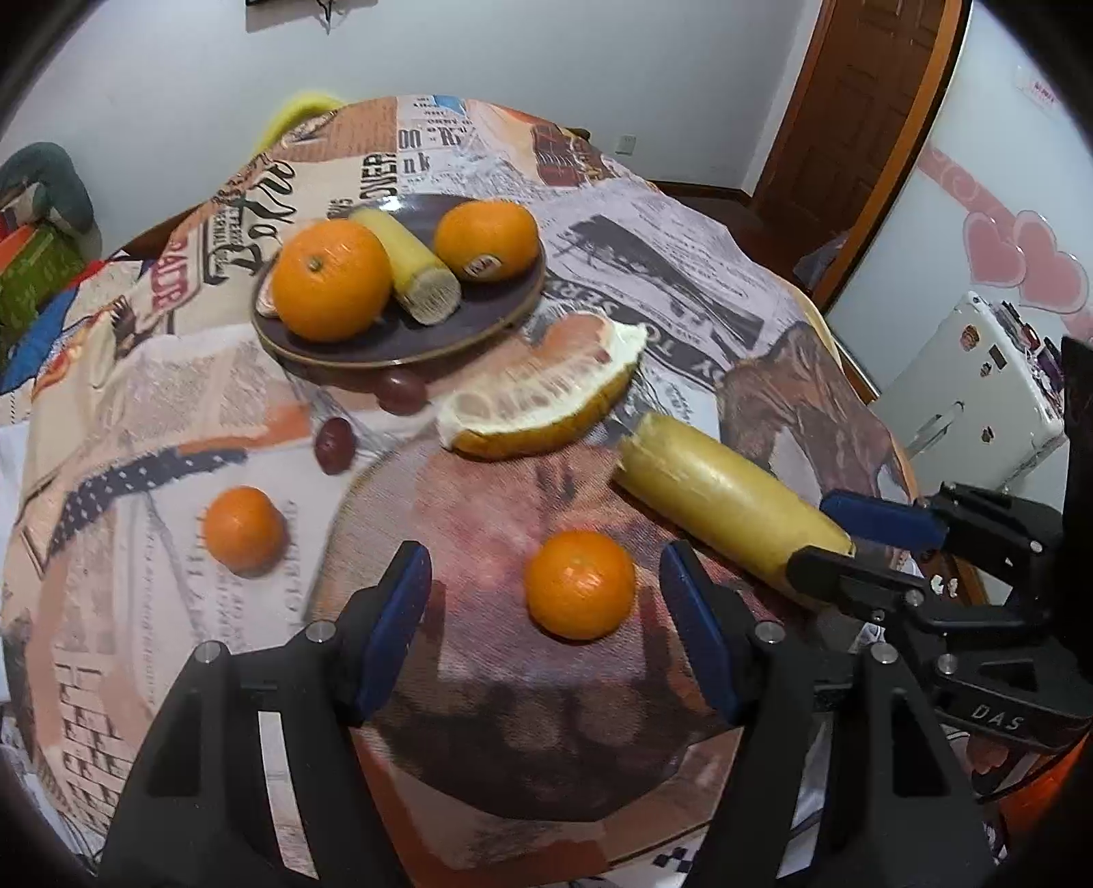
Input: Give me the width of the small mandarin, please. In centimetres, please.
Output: 3.6 centimeters
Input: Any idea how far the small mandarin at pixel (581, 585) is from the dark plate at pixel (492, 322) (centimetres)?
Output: 14.9 centimeters
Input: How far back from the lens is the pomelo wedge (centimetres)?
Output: 17.9 centimeters
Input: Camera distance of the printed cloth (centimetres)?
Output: 28.8 centimeters
